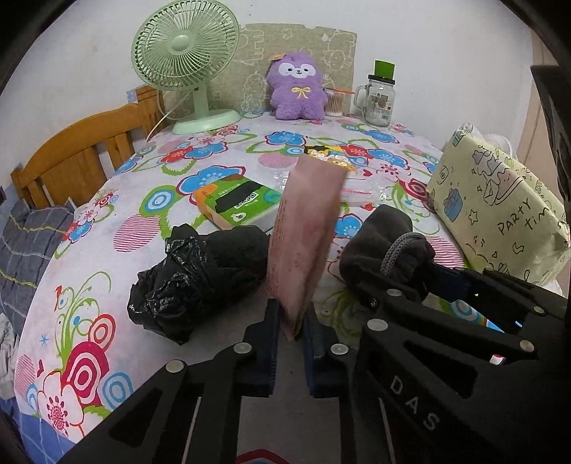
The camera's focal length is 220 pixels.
Range to the purple plush toy @ (298, 87)? Reply in plain English.
The purple plush toy @ (298, 87) sits about 407 mm away.
is there a crumpled black plastic bag here
(yes/no)
yes
please estimate depth for the flat pink packet @ (303, 236)
Reply in plain English.
About 85 mm.
Give a pixel on the green tissue pack, and its distance along the optical axis in millimetres.
(239, 203), 170 mm
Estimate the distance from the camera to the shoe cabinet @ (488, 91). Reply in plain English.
This photo doesn't show any shoe cabinet.
